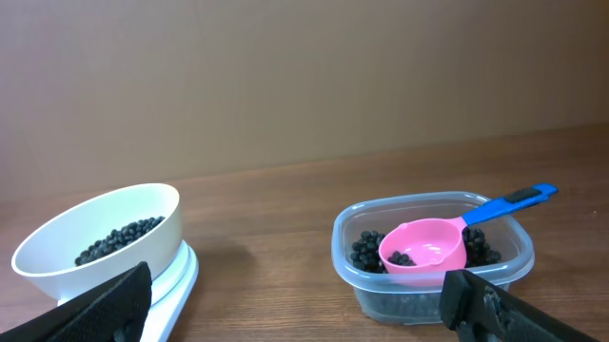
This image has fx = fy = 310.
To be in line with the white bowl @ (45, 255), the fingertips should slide two hundred eighty-five millimetres left.
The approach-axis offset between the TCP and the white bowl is one hundred ninety-five millimetres.
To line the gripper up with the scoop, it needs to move one hundred eighteen millimetres right.
